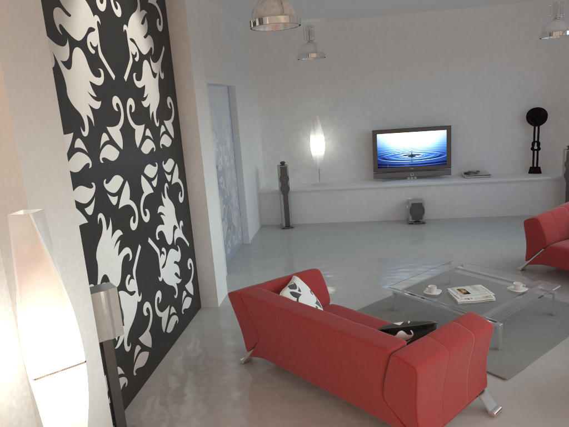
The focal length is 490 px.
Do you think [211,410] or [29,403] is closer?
[29,403]

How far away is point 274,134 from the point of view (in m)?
9.29

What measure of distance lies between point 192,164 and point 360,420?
3.02 m

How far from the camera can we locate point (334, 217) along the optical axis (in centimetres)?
888

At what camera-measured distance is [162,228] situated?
4.54m

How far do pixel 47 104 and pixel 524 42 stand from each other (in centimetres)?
816

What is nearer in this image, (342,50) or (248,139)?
(248,139)

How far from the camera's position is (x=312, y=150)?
8.93 metres

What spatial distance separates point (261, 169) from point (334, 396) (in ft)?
20.0

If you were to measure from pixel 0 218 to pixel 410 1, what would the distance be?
6.71 meters

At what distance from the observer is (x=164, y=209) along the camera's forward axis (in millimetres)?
4612

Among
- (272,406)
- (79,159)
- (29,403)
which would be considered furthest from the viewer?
(272,406)

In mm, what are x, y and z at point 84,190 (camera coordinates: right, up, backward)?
(-1331, 154, -3284)

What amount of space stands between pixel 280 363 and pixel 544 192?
6429 millimetres

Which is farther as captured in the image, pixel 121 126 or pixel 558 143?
pixel 558 143

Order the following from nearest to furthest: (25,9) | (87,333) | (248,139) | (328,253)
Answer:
(25,9) → (87,333) → (328,253) → (248,139)

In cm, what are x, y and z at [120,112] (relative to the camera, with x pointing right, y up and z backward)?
(-127, 78, -382)

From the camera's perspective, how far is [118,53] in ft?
12.5

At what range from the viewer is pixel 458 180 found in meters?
8.47

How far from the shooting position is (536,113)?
8350 mm

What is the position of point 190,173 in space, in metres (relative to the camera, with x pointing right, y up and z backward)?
(-0.99, 0.42, -5.19)

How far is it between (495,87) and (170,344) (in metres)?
7.05

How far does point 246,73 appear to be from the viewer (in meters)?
8.30
